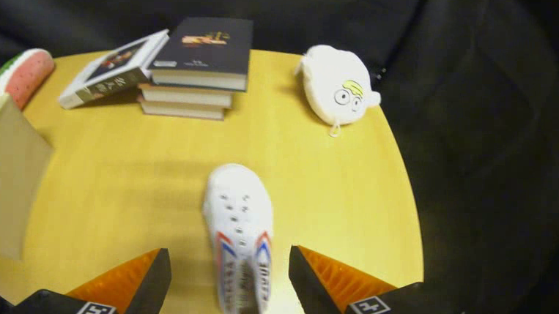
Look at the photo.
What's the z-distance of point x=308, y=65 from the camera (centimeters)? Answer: About 44.1 centimeters.
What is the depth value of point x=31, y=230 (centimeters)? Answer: Roughly 22.3 centimeters.
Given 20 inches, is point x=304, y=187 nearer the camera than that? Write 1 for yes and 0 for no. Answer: 1
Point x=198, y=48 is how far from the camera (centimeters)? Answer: 38.0 centimeters.
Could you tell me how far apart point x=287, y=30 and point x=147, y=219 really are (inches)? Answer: Around 29.4 inches.
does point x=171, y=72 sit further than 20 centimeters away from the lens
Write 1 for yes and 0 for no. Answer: 1
